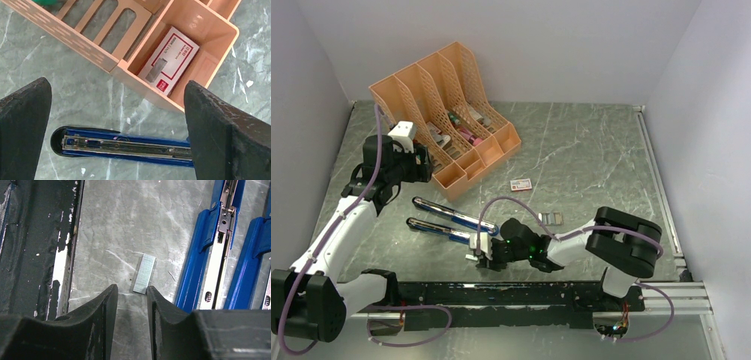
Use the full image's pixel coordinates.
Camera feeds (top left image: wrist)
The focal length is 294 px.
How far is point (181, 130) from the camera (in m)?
0.314
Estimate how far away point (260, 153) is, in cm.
6.3
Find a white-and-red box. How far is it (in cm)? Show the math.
Position in the image: (170, 59)
Opposite edges: (155, 51), (183, 70)
Size in the image = sqrt((183 - 155)^2 + (70 - 51)^2) = 34 px
Real size ≈ 3.7 cm
Depth = focal length * real size / size in the image = 294 * 3.7 / 34 = 32.0 cm
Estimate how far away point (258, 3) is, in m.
0.350
